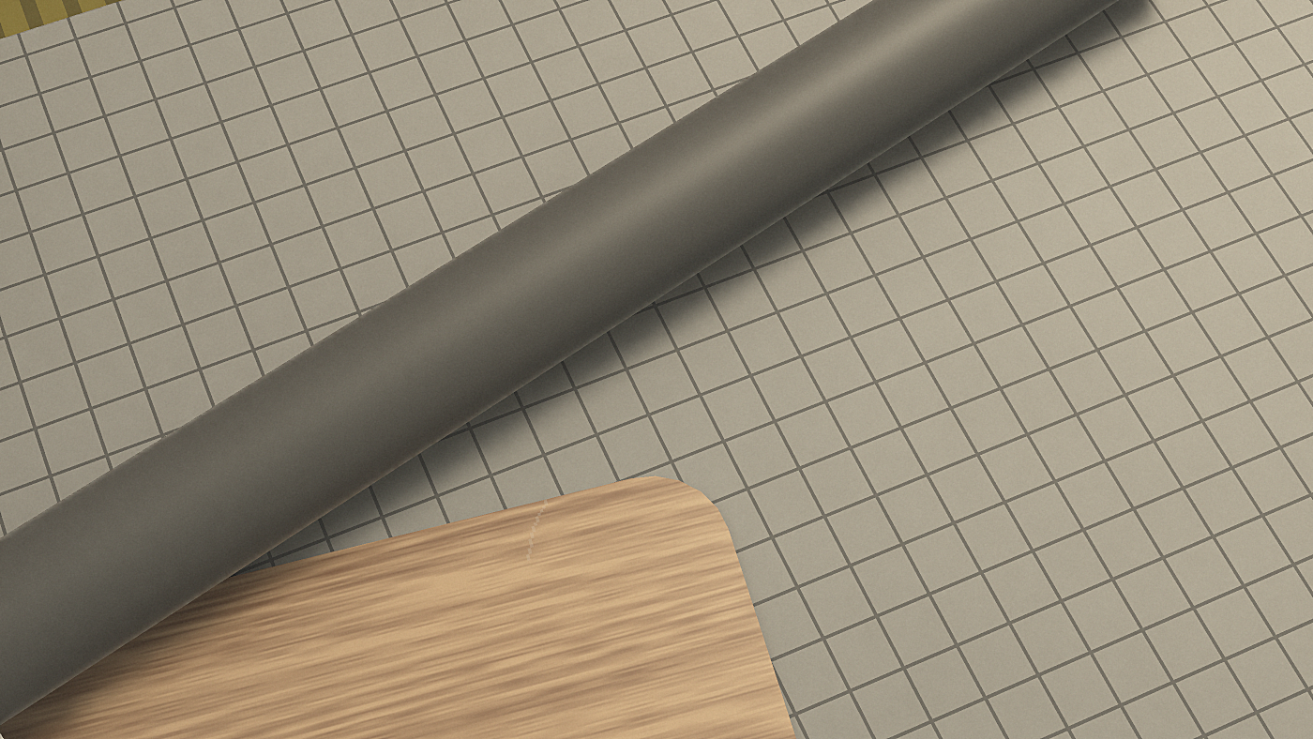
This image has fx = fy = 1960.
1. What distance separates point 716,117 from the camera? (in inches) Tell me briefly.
The camera depth at point 716,117 is 13.6 in.
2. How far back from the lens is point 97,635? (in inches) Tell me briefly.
Measured from the camera, point 97,635 is 12.1 in away.
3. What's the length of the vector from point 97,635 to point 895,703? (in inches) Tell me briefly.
Going straight from point 97,635 to point 895,703 covers 5.0 in.
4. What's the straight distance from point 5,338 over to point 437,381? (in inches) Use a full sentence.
The segment joining point 5,338 and point 437,381 has a length of 3.4 in.
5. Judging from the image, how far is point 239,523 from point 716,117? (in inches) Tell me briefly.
The distance of point 239,523 from point 716,117 is about 4.3 in.
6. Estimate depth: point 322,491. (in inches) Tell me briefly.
Looking through the camera, point 322,491 is about 12.6 in away.
